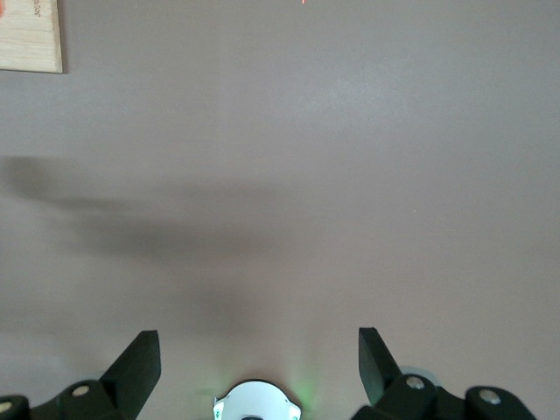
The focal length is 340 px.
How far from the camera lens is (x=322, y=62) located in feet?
1.91

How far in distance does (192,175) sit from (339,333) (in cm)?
43.3

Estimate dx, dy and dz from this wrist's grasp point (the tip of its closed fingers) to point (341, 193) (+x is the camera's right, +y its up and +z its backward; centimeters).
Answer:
(12.1, 9.2, -46.7)

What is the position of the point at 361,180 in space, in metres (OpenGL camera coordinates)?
(0.147, 0.057, -0.624)

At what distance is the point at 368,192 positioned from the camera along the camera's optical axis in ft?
2.06

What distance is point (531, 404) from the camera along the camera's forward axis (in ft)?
2.34

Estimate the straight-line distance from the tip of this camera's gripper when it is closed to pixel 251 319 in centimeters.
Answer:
56.0

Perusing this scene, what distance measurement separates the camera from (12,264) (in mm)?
691

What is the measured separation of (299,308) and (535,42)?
62.9 cm

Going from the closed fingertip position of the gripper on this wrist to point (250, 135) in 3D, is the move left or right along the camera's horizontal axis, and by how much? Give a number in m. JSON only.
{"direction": "left", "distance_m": 0.046}

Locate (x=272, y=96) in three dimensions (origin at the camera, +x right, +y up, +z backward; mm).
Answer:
(-17, 203, -598)

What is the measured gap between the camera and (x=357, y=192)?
630 millimetres

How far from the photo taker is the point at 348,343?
0.70 metres

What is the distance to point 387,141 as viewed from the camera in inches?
23.88

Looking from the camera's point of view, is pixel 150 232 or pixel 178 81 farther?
pixel 150 232

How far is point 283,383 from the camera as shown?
729mm

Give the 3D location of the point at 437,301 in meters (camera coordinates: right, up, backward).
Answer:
(0.308, -0.180, -0.671)

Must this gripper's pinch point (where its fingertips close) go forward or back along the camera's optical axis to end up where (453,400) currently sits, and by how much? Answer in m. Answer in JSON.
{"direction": "back", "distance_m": 0.061}

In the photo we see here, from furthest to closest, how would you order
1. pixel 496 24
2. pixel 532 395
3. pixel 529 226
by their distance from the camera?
pixel 532 395 → pixel 529 226 → pixel 496 24

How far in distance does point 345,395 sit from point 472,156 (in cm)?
55.4

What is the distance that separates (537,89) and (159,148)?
67.5 cm

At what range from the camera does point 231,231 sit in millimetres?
656

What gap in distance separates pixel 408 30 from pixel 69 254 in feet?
2.50

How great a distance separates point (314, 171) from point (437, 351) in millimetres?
453

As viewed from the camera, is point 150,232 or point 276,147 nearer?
point 276,147

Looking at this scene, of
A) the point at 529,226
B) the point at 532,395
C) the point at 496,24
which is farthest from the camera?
the point at 532,395

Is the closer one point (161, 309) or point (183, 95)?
point (183, 95)
